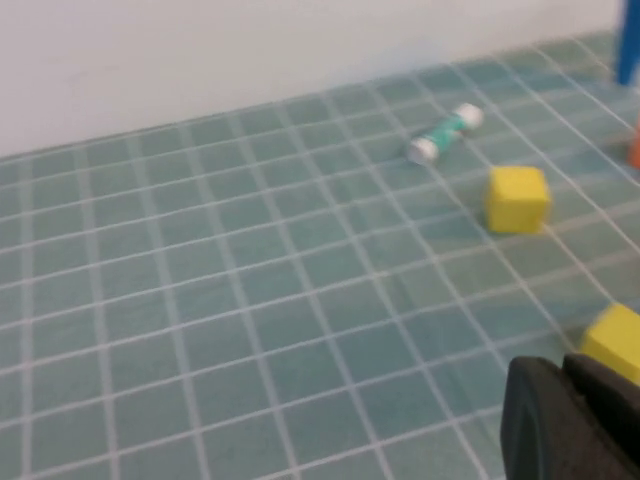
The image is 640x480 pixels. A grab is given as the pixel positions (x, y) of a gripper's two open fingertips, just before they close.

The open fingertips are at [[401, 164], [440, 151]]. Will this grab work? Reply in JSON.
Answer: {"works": false, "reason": "finger_hits_object"}

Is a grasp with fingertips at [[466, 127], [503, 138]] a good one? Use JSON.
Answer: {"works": false, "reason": "finger_hits_object"}

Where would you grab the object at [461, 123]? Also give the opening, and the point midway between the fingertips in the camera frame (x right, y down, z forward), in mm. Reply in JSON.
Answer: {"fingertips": [[401, 145], [467, 153]], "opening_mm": 58, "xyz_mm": [99, -84, 534]}

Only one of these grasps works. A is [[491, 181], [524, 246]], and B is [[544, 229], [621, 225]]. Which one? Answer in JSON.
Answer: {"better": "A", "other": "finger_hits_object"}

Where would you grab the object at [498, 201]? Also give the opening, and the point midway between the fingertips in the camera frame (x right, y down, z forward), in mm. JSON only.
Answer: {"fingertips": [[472, 212], [551, 211]], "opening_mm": 58, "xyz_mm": [145, -26, 465]}

